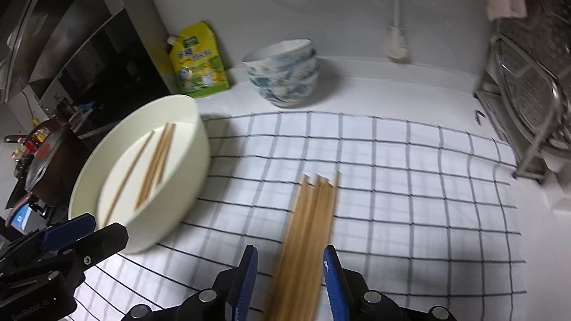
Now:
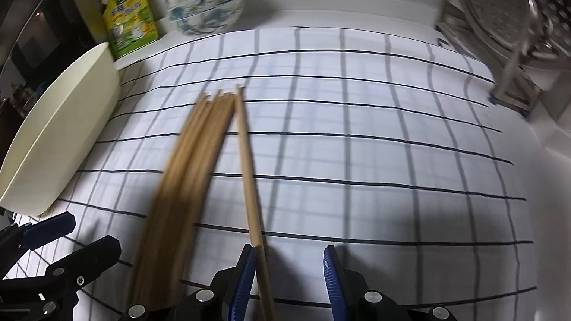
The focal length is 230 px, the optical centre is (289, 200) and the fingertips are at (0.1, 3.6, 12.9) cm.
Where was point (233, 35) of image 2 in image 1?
[320, 116]
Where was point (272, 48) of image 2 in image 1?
[354, 135]
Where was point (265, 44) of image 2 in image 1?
[348, 130]
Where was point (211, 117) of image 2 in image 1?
[318, 201]
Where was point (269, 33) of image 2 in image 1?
[351, 120]
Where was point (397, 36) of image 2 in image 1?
[448, 130]
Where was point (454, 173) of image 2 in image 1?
[476, 248]
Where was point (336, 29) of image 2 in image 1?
[403, 123]
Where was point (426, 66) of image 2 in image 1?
[467, 157]
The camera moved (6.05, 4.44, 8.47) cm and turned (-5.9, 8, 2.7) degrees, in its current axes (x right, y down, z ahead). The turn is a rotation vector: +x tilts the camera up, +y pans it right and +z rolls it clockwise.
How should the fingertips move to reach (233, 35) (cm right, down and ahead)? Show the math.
In image 1: (320, 116)
Lens distortion: too large to triangulate
Depth ≈ 21.4 cm
Right of the camera ≈ -6.6 cm
Down from the camera ≈ -19.6 cm
From the fingertips = (right, down, depth) - fingertips = (-6.6, -19.6, 21.4) - (0.1, 3.6, 12.9) = (-6.7, -23.2, 8.5) cm
Between the fingers? no
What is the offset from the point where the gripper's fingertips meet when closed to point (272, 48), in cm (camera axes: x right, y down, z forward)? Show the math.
In image 1: (354, 135)
Lens distortion: too large to triangulate
Depth ≈ 21.2 cm
Right of the camera ≈ -1.9 cm
Down from the camera ≈ -16.8 cm
From the fingertips = (right, down, depth) - fingertips = (-1.9, -16.8, 21.2) - (0.1, 3.6, 12.9) = (-2.0, -20.4, 8.3) cm
Between the fingers? no
